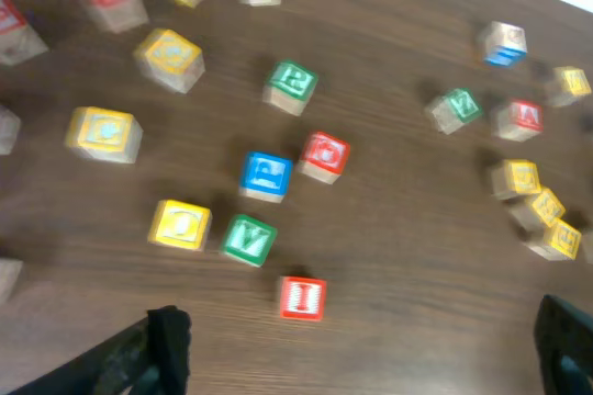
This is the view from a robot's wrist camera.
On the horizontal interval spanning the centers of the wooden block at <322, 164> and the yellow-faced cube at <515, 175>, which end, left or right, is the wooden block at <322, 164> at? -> left
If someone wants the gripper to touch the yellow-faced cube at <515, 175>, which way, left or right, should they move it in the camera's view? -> right
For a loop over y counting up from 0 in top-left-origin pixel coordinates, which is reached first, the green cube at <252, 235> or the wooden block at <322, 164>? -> the wooden block
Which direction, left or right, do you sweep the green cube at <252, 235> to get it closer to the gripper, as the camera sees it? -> right
